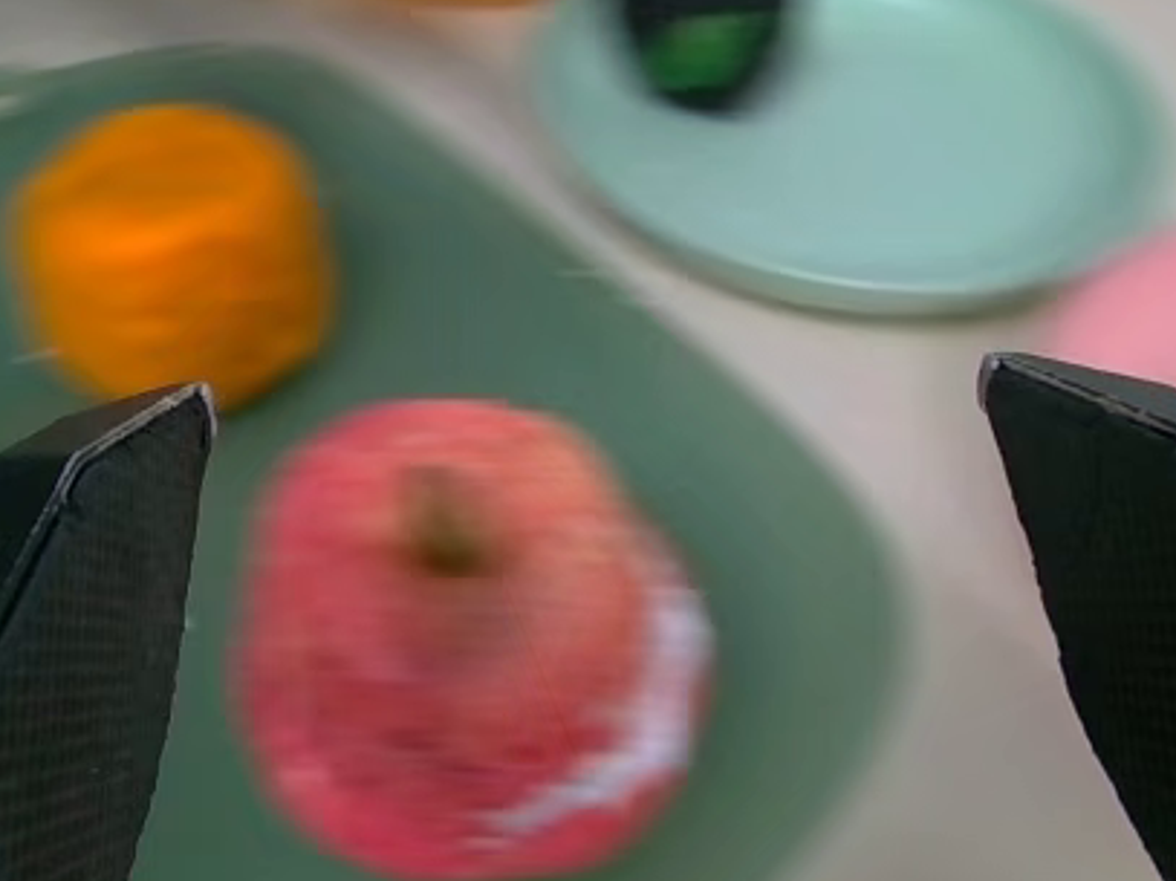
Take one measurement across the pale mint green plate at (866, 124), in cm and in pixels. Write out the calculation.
Physical size ≈ 18.5 cm
Edge pixels: (544, 124), (1165, 124)
Apparent size = 1165 - 544 = 621 px
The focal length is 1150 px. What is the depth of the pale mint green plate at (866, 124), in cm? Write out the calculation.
Depth = focal length × physical size / apparent size = 1150 × 18.5 / 621 = 34.3 cm
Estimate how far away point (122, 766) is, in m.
0.076
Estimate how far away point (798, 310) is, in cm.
30.8
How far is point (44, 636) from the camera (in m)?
0.065
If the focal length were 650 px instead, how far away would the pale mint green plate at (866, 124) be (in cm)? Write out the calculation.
Depth = focal length × physical size / apparent size = 650 × 18.5 / 621 = 19.4 cm
